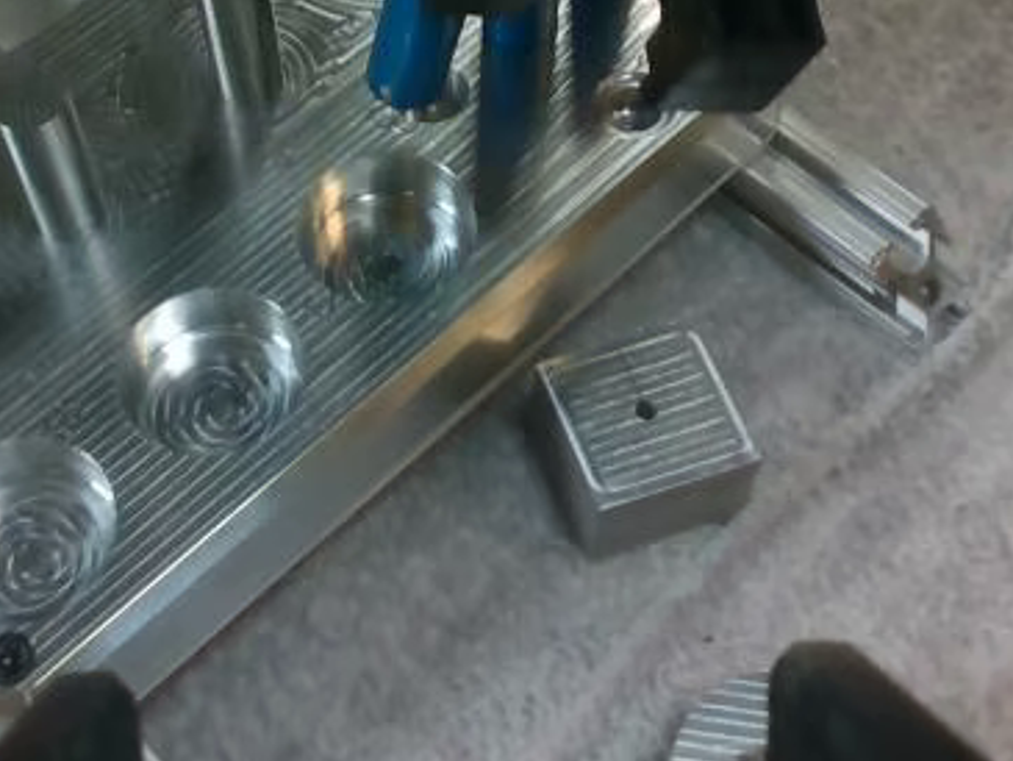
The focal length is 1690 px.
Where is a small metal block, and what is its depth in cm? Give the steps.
Pixel: (653, 456)
Opposite edges: (545, 466), (737, 411)
Size in the image = √((737 - 545)² + (466 - 411)²) = 200 px
Physical size ≈ 4.6 cm
Depth = focal length × physical size / size in the image = 1690 × 4.6 / 200 = 38.9 cm
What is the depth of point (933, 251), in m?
0.420
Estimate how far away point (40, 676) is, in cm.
32.8
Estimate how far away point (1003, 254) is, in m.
0.434
